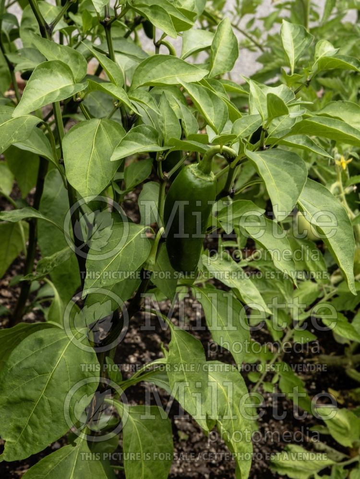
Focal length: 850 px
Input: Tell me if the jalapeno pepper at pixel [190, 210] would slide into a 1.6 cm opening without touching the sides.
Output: no
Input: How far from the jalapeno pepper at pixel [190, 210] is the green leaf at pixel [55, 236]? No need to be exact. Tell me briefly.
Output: 22 cm
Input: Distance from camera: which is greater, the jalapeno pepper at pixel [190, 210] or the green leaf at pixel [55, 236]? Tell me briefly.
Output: I think the green leaf.
